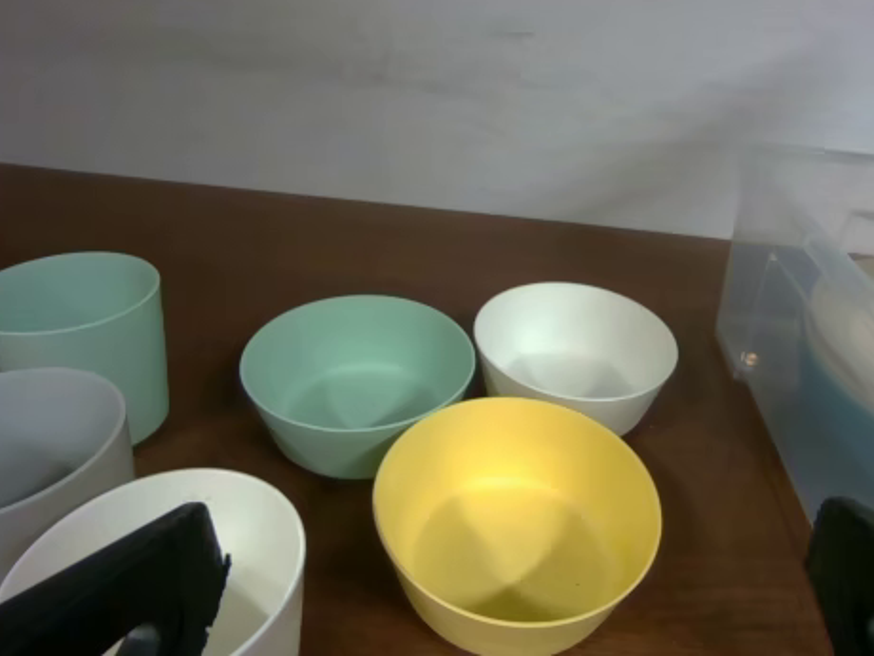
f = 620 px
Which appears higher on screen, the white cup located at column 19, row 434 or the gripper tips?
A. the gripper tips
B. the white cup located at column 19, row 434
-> B
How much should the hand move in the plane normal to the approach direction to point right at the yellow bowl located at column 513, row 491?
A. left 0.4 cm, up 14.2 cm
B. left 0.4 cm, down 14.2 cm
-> B
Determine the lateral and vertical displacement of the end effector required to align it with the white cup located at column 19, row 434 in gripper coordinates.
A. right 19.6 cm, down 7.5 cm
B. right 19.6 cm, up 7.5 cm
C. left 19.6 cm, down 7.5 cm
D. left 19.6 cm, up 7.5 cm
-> C
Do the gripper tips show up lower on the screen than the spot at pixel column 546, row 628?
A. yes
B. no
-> B
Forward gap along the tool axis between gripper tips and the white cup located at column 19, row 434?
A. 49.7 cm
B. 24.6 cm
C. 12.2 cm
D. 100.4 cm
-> C
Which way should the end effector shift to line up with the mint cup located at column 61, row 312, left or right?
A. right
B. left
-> B
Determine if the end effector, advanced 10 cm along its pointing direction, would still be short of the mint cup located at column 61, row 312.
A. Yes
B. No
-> A
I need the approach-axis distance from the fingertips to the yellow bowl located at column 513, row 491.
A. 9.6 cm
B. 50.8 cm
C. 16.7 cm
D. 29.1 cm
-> C
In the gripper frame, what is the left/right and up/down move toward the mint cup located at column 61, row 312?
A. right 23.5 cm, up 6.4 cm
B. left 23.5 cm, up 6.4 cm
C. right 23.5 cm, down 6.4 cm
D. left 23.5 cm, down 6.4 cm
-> D
